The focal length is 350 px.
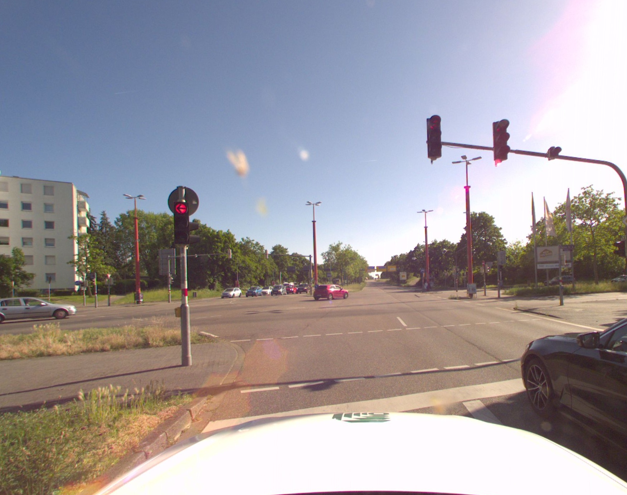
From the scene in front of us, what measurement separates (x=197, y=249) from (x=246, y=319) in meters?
54.8

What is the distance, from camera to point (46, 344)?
32.6 feet

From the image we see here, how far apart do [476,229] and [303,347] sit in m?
61.2

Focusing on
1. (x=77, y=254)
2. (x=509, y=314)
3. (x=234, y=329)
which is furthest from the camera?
(x=77, y=254)

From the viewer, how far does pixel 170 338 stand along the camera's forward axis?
10166mm

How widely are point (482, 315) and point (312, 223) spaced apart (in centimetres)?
3630

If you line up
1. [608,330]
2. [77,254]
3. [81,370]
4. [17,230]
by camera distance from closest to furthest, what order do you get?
[608,330] < [81,370] < [77,254] < [17,230]

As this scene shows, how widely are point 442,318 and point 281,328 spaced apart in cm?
667

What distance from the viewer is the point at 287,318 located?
15.9 meters

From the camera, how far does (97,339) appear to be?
10.3 m

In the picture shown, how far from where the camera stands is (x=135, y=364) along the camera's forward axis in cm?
727

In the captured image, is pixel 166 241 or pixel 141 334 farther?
pixel 166 241

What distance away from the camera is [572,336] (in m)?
2.76

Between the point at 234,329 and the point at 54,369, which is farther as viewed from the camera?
the point at 234,329

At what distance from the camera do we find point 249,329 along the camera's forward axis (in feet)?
40.0

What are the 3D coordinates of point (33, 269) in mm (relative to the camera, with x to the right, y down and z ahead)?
(-43146, 3768, 60306)

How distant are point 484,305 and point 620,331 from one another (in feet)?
62.4

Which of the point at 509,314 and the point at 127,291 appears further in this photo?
the point at 127,291

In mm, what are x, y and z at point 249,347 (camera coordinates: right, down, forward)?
(-1577, 2543, 8993)

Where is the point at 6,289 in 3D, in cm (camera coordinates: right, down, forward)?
(-3747, 552, 4799)

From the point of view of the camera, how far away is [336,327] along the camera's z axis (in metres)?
12.0

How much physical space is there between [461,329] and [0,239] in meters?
71.2

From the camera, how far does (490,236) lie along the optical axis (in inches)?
2347
